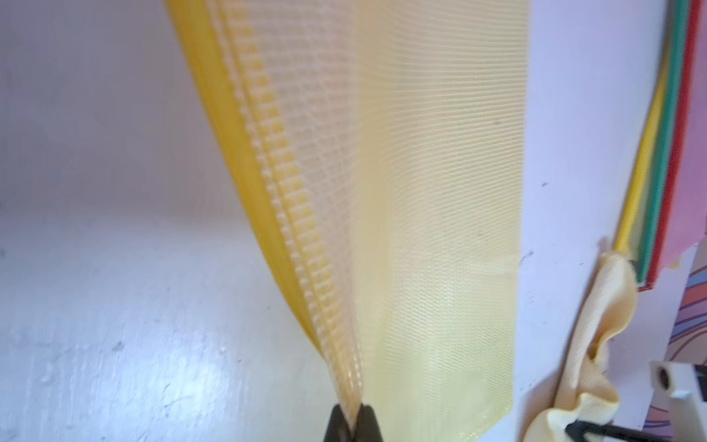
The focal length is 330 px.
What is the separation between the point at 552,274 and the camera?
0.287m

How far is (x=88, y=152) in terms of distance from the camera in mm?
106

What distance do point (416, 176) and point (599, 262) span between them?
0.279 m

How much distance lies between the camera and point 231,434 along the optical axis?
0.150 m

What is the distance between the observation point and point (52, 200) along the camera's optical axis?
103mm

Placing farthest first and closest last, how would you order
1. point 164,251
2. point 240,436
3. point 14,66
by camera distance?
1. point 240,436
2. point 164,251
3. point 14,66

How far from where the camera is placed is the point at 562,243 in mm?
287

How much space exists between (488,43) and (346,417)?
194 mm

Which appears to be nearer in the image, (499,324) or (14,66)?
(14,66)

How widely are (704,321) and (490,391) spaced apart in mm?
578

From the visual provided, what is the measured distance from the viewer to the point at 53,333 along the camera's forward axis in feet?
0.355

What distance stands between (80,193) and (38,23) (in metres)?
0.046

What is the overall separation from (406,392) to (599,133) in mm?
262

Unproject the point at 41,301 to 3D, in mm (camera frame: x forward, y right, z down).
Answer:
(105, -103, 25)

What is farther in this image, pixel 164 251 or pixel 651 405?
pixel 651 405

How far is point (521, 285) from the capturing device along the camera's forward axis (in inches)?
10.29

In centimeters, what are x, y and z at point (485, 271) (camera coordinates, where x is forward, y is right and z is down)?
(22.6, 9.0, 3.3)

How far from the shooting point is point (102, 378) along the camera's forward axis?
11.8 cm

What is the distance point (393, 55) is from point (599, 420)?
373mm

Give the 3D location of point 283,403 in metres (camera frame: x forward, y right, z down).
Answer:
(0.162, -0.036, 0.087)

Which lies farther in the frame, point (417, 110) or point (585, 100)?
point (585, 100)

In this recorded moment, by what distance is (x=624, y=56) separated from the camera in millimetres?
291

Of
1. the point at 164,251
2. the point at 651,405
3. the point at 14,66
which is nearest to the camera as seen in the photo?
the point at 14,66
